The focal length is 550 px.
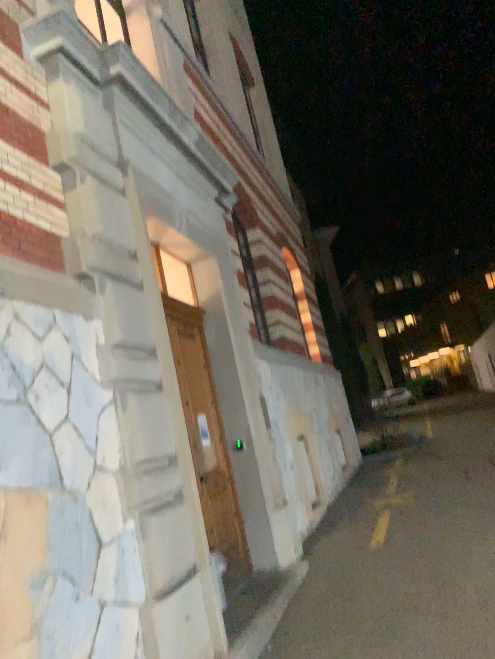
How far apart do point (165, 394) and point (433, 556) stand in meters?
2.87

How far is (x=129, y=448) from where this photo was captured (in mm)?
3451

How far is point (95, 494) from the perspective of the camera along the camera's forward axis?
304 centimetres

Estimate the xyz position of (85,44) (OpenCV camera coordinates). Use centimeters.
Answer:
(-120, -208, 409)

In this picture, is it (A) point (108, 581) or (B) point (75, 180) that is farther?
(B) point (75, 180)

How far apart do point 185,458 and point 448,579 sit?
2.33 metres

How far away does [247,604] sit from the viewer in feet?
14.0

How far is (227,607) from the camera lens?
418cm

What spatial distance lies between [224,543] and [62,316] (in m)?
2.48

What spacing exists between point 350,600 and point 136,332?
270cm

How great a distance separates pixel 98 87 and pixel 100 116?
23cm

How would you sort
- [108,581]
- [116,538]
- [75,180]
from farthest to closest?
[75,180], [116,538], [108,581]

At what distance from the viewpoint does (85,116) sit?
4082 mm

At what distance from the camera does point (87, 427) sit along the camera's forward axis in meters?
3.15

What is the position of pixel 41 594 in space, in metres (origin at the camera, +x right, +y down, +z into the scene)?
(-0.92, 1.22, 2.46)

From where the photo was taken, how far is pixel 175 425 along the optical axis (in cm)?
397

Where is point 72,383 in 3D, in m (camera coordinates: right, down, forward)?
(-0.99, 0.35, 3.11)

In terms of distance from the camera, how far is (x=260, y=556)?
193 inches

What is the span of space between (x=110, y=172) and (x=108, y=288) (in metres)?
0.99

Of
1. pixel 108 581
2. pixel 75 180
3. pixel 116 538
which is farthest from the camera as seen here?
pixel 75 180

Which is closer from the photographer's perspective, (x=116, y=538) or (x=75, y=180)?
(x=116, y=538)

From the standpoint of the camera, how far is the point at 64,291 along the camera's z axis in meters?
3.29
